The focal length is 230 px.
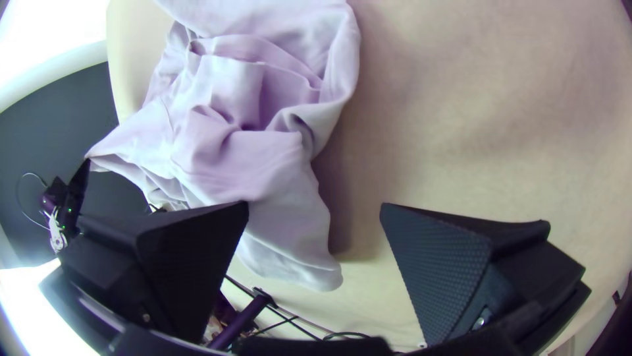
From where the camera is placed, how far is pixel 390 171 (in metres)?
0.139

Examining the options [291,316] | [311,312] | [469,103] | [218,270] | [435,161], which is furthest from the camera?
[291,316]

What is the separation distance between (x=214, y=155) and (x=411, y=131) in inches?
4.60

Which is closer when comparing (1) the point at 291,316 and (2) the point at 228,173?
(2) the point at 228,173

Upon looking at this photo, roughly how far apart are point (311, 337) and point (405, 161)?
1.516 feet

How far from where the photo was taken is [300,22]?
0.114m

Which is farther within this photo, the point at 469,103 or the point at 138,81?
the point at 138,81

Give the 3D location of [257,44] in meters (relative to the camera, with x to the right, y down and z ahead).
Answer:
(-0.034, -0.064, 0.122)

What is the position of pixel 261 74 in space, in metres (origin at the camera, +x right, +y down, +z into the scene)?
(-0.031, -0.044, 0.124)

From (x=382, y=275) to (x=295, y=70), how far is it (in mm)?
187

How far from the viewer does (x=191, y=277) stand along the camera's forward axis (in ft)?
0.198

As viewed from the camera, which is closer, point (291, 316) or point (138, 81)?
point (138, 81)

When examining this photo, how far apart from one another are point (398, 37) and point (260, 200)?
4.48 inches

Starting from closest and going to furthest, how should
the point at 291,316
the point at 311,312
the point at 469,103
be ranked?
the point at 469,103 → the point at 311,312 → the point at 291,316

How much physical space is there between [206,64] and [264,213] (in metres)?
0.104

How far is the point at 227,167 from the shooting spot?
0.406 feet

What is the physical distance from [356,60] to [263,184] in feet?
0.253

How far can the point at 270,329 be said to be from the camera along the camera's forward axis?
508 mm

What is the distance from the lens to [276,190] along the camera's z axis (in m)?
0.115

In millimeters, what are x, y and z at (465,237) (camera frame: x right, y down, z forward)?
(41, 24, 48)

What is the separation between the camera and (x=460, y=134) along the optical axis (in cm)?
10.7

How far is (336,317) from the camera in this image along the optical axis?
0.870ft

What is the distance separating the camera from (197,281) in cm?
6.3
